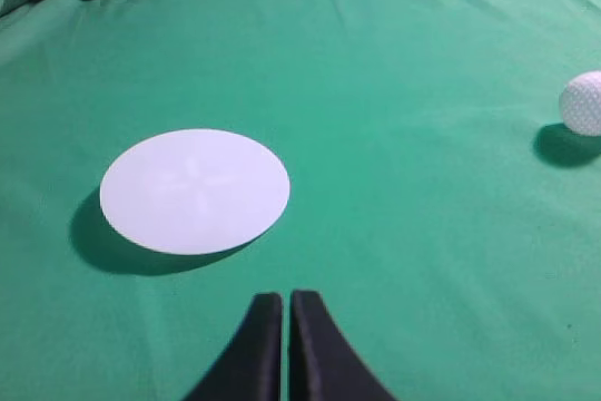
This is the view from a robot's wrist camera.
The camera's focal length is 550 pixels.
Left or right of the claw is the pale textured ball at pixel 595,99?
Should be right.
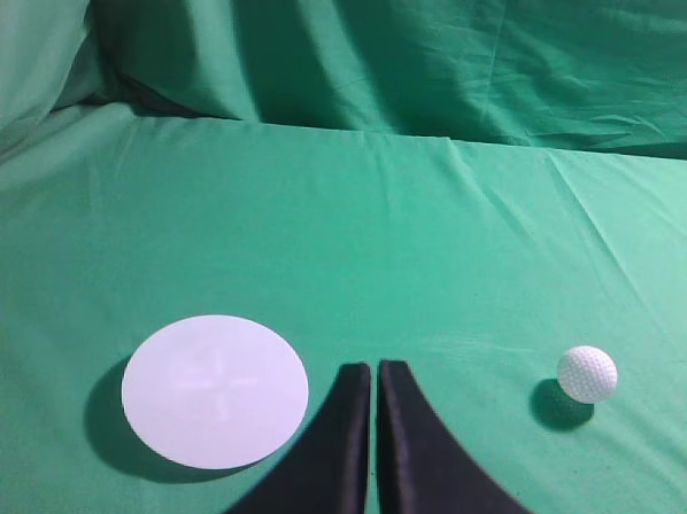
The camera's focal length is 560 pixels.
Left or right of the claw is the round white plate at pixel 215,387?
Should be left.
